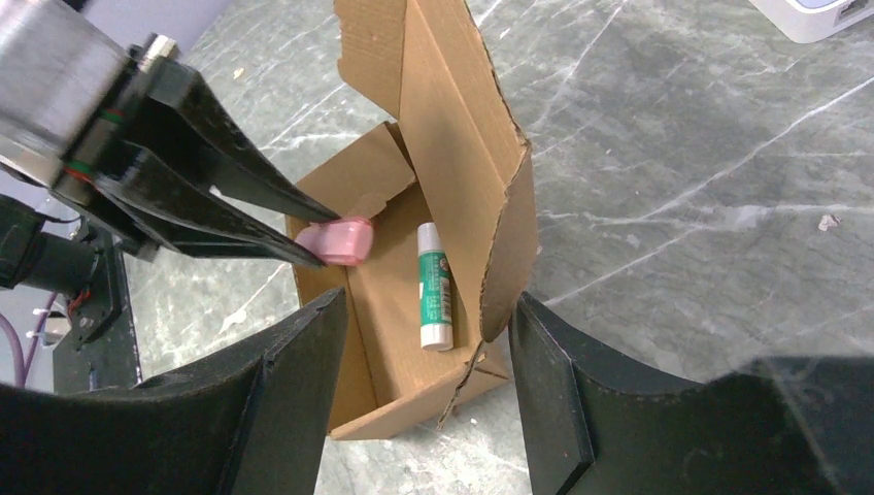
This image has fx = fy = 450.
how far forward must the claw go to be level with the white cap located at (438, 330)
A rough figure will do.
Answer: Projected onto the approach axis, the distance from the fingertips to the white cap located at (438, 330) comes to 5 cm.
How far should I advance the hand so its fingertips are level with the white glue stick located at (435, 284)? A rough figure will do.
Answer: Along the tool axis, the white glue stick located at (435, 284) sits beyond the tool tip by 8 cm.
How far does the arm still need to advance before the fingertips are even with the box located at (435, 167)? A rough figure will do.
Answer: Only counting the approach direction, the box located at (435, 167) is forward of the fingertip plane by 11 cm.
